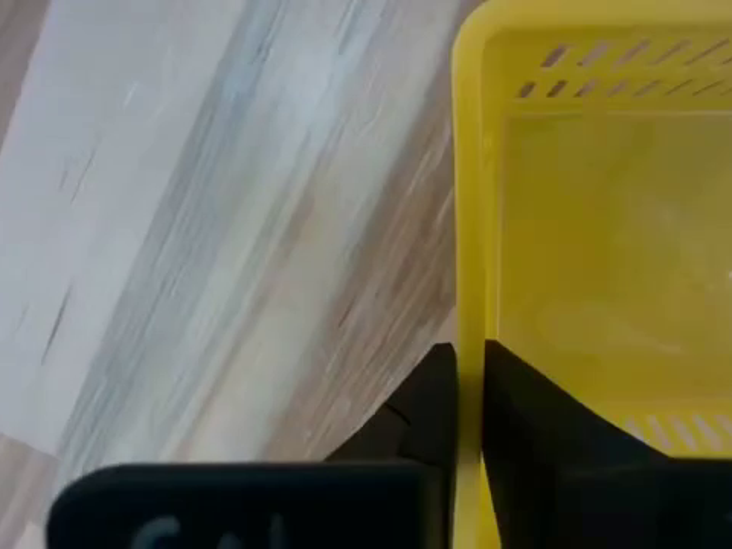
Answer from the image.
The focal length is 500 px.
What distance separates the point at x=292, y=176 from the camera?
Answer: 5.6 inches.
In this picture, how far from the camera is the point at x=69, y=144?
Answer: 5.7 inches.
Let me know the depth of the point at x=343, y=182.
Answer: 5.5 inches.
Is distance camera to the point at x=719, y=122 smaller than 2 inches?
Answer: No.
